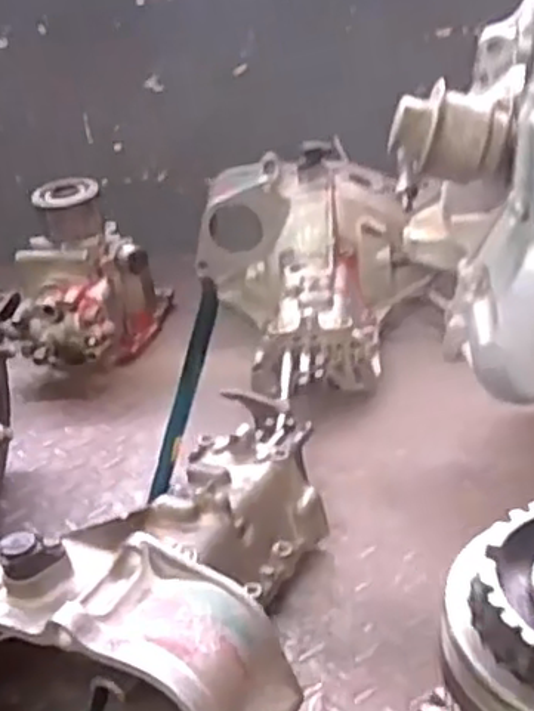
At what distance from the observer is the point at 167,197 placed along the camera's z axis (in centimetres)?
257.2

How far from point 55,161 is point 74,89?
0.19 metres

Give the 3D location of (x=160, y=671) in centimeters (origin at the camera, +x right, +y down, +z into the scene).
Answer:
(-5.5, 16.3, 44.8)

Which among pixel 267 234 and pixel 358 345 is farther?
pixel 267 234

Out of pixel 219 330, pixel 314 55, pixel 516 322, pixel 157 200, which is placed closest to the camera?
pixel 516 322

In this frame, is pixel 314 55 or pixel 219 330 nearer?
pixel 219 330

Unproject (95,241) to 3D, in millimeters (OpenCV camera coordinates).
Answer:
(-189, -123, 1016)

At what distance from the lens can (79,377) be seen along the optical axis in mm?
1013

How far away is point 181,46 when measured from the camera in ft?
7.89

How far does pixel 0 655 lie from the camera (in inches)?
25.41

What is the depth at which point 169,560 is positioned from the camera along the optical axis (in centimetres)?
51.6

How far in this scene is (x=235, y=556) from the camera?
65.7 cm

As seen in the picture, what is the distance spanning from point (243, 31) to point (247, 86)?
12.6 centimetres

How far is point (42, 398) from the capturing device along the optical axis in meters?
0.99

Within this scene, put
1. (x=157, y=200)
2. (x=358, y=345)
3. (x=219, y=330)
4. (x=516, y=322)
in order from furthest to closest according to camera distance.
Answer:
(x=157, y=200) → (x=219, y=330) → (x=358, y=345) → (x=516, y=322)

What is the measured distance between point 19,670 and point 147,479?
9.58 inches

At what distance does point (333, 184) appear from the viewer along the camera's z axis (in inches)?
43.02

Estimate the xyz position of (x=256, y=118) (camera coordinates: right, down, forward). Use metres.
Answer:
(-0.028, -0.604, 2.450)

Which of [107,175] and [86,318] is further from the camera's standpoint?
[107,175]

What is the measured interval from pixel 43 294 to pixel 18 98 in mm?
1693

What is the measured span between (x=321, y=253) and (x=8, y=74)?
1.75 metres

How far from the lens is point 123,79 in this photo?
96.91 inches

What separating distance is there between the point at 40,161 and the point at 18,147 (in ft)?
0.23
